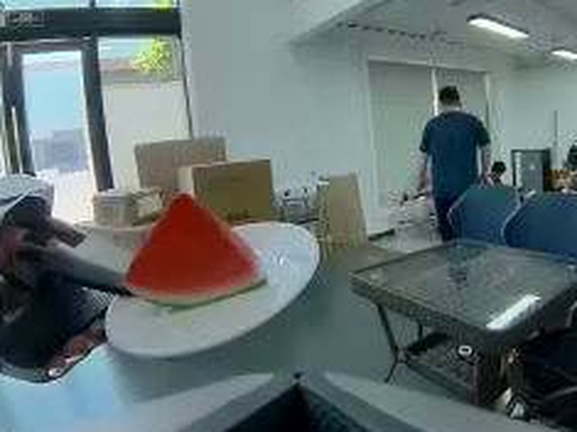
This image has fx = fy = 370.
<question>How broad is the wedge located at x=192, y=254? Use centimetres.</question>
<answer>6.4 centimetres</answer>
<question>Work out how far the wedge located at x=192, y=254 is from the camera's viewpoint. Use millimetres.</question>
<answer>228 millimetres</answer>
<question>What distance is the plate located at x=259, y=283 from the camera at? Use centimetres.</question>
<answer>23.1 centimetres</answer>
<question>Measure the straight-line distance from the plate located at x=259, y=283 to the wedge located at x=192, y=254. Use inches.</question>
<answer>1.8 inches</answer>
